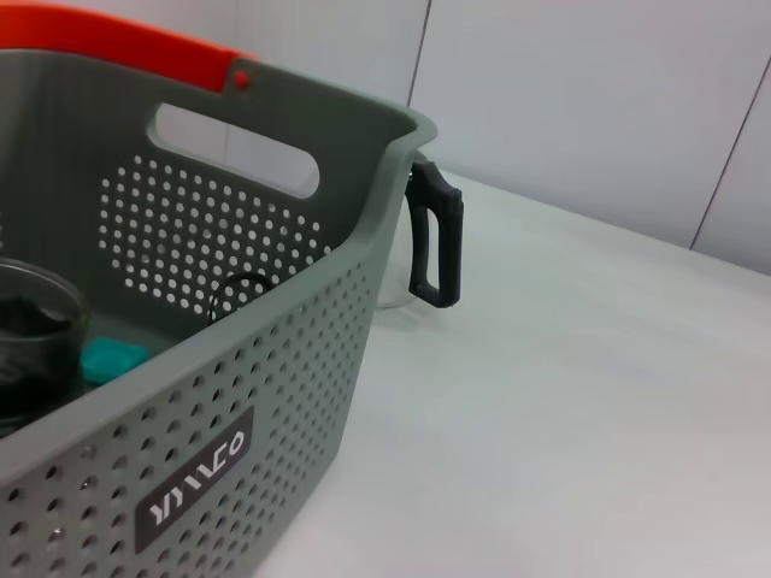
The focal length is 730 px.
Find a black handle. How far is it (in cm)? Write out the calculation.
Position in the image: (429, 193)
Edges: (433, 162), (438, 307)
Size in pixels = sqrt((438 - 433)^2 + (307 - 162)^2) = 145 px
True size ≈ 11.1 cm
Depth = focal length * true size / size in pixels = 730 * 11.1 / 145 = 55.9 cm
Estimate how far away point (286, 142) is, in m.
0.395
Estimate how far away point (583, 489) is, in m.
0.442
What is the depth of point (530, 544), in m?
0.392
